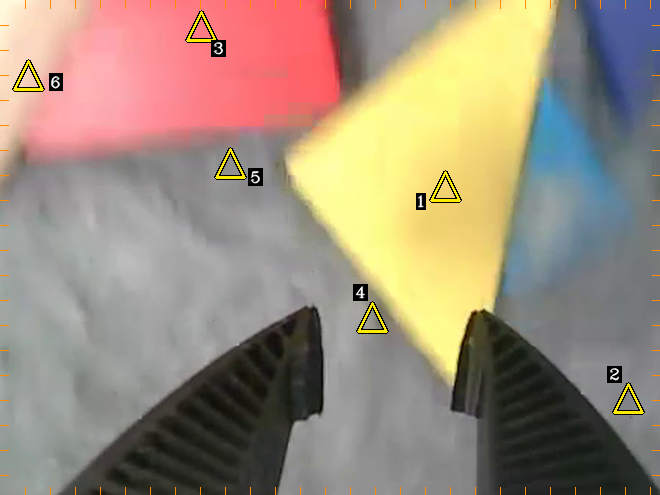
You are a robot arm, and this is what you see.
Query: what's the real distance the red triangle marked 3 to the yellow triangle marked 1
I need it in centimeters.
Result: 6.0
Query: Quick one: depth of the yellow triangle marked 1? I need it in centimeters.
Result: 14.6
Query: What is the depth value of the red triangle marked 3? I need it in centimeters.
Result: 13.9
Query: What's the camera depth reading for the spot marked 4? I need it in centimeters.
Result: 16.6
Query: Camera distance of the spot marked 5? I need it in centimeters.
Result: 15.4
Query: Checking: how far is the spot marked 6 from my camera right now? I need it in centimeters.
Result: 14.5
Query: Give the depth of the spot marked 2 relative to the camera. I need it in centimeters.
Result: 17.1
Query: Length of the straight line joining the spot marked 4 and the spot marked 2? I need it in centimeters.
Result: 6.9
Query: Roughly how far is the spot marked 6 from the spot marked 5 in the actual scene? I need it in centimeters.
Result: 4.4
